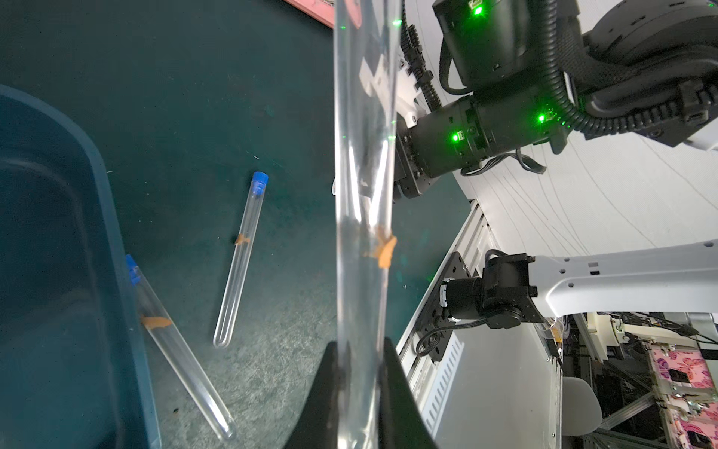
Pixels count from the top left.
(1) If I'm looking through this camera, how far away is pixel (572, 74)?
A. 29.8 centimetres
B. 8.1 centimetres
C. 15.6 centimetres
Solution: C.
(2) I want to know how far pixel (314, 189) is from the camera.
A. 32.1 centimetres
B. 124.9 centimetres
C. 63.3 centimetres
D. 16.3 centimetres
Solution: A.
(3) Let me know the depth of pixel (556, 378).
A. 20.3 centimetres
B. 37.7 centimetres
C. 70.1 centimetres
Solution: C.
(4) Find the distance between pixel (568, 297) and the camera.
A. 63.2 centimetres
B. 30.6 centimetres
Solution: B.
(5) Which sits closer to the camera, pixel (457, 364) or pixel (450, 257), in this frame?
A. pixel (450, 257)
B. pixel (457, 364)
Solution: B.
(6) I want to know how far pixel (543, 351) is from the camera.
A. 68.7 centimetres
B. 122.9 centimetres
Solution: A.
